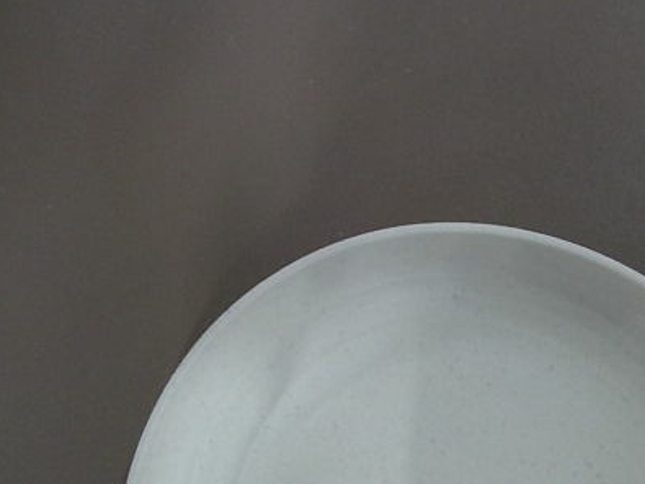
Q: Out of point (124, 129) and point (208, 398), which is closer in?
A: point (208, 398)
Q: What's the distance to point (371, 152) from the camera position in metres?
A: 0.262
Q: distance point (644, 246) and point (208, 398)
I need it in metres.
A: 0.144
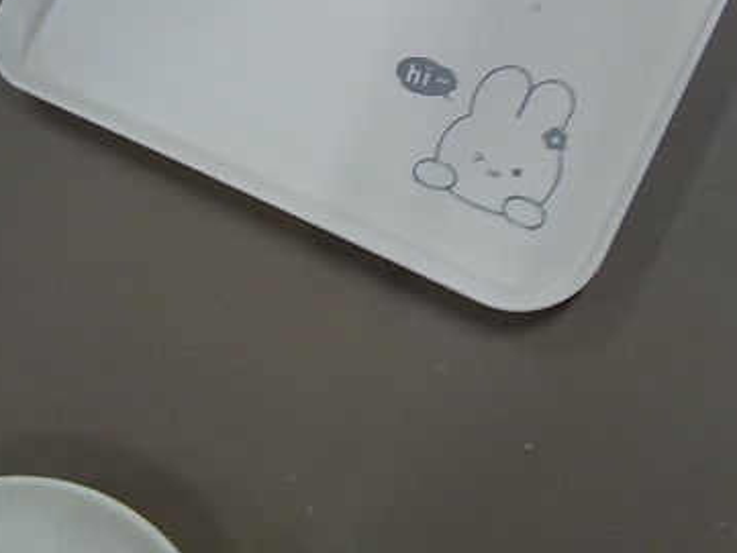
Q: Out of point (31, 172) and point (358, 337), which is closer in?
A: point (358, 337)
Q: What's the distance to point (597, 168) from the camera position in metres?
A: 0.374
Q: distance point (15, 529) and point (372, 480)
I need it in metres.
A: 0.145
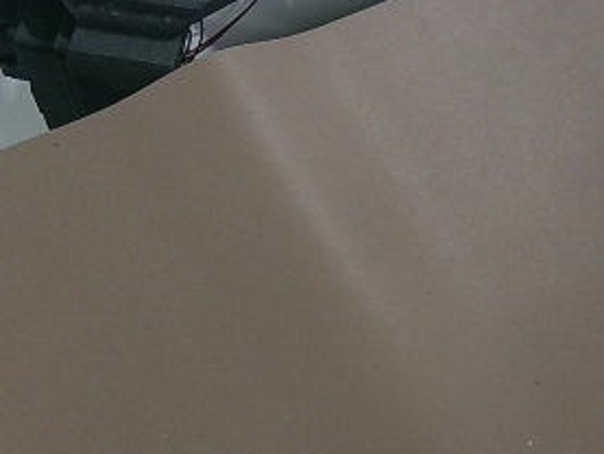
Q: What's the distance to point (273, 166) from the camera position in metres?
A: 0.446
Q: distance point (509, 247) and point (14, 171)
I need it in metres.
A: 0.217
